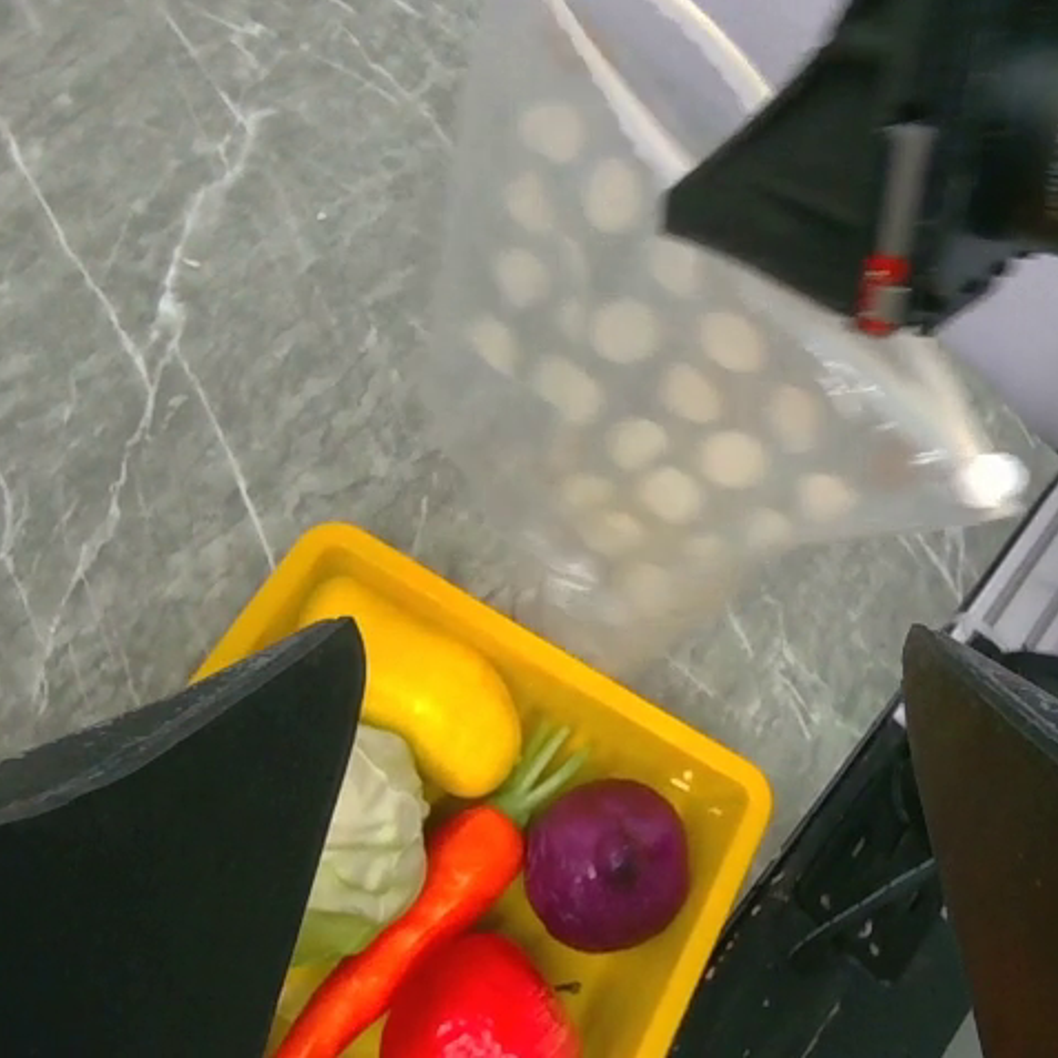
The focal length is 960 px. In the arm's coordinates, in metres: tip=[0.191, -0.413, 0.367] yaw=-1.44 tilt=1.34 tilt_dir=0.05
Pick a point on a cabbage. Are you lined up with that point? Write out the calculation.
Cabbage: pixel (369, 879)
Where the gripper would land if it went straight down: (429, 850)
Offset right in the image ≈ -0.022 m
Offset up in the image ≈ -0.013 m
Image right, in the arm's axes = (cos(yaw), sin(yaw)) = (cos(-1.44), sin(-1.44)) = (0.130, -0.991)
Image up, in the arm's axes = (-sin(yaw), cos(yaw)) = (0.991, 0.130)
Move = offset right * image right + offset up * image up = -0.022 * (0.130, -0.991) + (-0.013) * (0.991, 0.130) = (-0.016, 0.020) m
Goal = tip + move = (0.191, -0.413) + (-0.016, 0.020) = (0.175, -0.393) m
Distance to move = sqrt((-0.016)^2 + 0.020^2) = 0.026 m
Lined up (within 0.02 m)? 0.026 >= 0.02, so no
